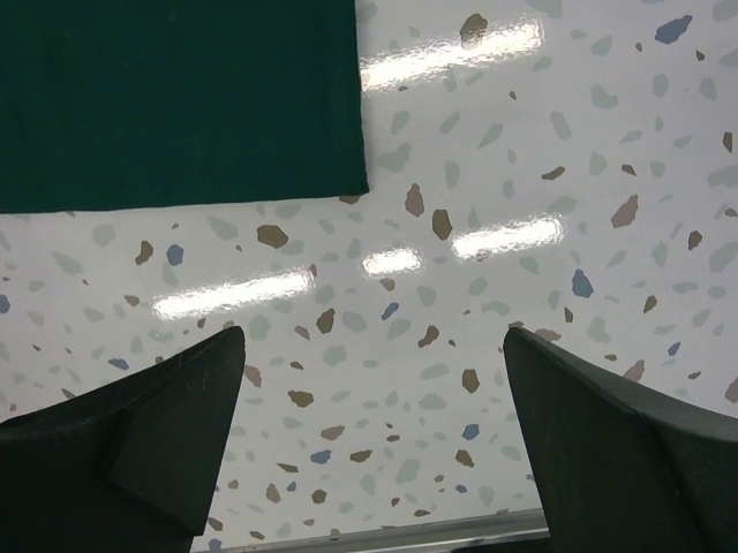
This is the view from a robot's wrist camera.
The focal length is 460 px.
Point to a metal edge strip, then give the depth in centimeters. If something is missing from the image, reply unknown.
(381,536), 39.1 centimetres

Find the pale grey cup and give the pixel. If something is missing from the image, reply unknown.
unknown

distance from the point at (43,433) to the point at (501,218) (centimeters)?
27.0 centimetres

